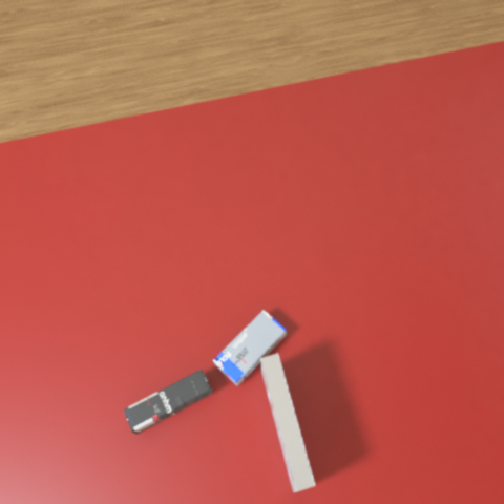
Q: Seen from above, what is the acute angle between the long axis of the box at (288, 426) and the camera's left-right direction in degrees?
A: 76
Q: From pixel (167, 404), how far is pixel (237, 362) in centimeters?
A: 6.1
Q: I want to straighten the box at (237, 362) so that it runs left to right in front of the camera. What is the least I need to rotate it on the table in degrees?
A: 46
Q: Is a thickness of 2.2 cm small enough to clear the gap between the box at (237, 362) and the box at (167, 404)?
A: no
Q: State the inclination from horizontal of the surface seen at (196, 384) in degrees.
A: 0
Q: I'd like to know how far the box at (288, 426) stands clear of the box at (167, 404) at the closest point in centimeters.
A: 4.1
